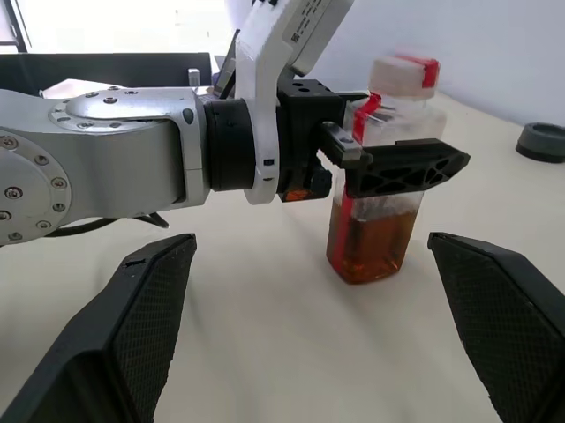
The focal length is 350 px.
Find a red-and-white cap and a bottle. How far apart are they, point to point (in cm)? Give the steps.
Red-and-white cap: pixel (404, 77), depth ~ 19.0 cm
Bottle: pixel (369, 228), depth ~ 24.7 cm
Offset across the image ~ 8.6 cm
Depth offset = 24.7 - 19.0 = 5.7 cm
Distance = sqrt(offset across the image**2 + depth offset**2) = sqrt(8.6**2 + 5.7**2) = 10.3 cm
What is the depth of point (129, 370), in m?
0.061
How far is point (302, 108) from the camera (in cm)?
17.9
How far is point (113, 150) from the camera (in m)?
0.153
